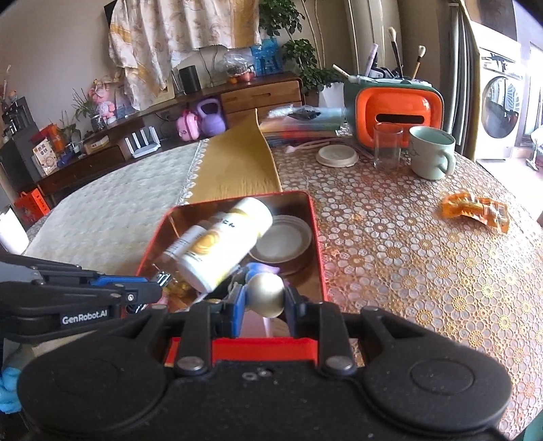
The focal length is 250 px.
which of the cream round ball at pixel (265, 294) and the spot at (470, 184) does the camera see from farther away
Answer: The spot at (470, 184)
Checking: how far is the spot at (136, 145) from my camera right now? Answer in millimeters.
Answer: 1742 mm
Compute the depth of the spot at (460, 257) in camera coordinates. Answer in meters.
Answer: 0.247 m
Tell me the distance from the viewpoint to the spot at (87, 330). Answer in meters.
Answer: 0.107 m
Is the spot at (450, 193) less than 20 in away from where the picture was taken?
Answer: Yes
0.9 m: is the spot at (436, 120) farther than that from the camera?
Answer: No
